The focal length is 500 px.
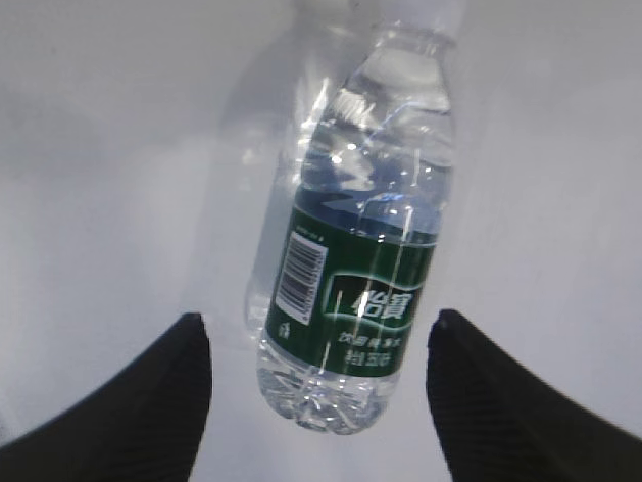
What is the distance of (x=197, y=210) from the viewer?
0.228 metres

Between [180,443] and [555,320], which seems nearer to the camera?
[180,443]

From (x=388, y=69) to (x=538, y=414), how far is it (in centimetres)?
13.7

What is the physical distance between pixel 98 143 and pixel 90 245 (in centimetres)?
4.6

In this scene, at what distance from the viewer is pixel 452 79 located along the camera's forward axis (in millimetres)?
227

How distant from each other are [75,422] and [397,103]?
144 millimetres

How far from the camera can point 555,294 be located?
0.261 m

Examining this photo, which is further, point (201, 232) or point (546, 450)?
point (201, 232)

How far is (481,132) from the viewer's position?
23.4cm

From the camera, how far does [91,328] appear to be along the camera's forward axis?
23.6 centimetres

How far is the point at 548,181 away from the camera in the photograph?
9.63 inches

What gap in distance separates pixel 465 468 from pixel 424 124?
0.120 metres

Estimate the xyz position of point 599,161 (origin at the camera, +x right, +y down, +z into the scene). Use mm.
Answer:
(136, -39, 245)

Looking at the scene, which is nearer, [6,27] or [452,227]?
[6,27]

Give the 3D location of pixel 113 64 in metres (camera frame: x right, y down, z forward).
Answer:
(-0.086, -0.074, 0.208)

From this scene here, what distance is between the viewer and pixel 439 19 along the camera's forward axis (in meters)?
0.220

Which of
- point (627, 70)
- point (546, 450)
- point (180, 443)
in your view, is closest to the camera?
point (546, 450)

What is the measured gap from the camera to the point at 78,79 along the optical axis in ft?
0.681

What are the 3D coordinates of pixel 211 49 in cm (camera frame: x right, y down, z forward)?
(-4.6, -8.2, 21.1)

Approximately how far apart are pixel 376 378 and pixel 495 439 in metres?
0.117

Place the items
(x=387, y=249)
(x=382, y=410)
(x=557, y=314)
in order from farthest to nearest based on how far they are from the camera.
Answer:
(x=557, y=314) > (x=382, y=410) > (x=387, y=249)

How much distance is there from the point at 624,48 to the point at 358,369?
193 mm

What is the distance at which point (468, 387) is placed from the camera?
9.4 centimetres
